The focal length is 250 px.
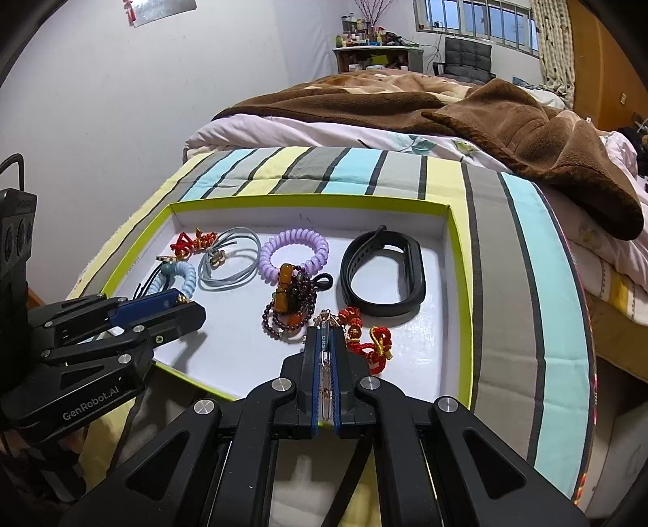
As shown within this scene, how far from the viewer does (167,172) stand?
107.4cm

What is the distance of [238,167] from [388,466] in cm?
36.4

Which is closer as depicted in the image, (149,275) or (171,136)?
(149,275)

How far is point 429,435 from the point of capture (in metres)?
0.06

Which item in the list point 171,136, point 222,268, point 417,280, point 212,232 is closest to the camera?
point 417,280

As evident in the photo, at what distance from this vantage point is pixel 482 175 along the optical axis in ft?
0.79

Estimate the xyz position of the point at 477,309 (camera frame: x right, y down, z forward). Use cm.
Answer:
(10.3, 2.5, 14.2)

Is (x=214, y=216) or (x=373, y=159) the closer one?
(x=214, y=216)

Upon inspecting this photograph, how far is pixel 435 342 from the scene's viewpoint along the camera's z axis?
0.440 ft

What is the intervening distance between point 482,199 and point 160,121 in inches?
54.91

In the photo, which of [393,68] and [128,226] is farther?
[393,68]

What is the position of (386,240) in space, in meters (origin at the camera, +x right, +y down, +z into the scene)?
(0.046, -0.023, 0.175)

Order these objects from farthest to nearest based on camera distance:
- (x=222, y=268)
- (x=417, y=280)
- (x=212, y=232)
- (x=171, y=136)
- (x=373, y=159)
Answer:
(x=171, y=136), (x=373, y=159), (x=212, y=232), (x=222, y=268), (x=417, y=280)

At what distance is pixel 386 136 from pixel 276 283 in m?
0.38

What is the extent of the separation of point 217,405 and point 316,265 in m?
0.12

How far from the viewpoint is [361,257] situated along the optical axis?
0.17 metres

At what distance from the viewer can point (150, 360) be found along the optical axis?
0.318 feet

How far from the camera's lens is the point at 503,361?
0.12 m

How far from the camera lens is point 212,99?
3.544ft

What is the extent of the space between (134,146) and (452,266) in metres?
1.37

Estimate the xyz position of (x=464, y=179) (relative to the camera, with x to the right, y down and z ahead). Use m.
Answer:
(0.162, -0.106, 0.236)

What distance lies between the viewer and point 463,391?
0.09m

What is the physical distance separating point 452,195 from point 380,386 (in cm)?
21.6
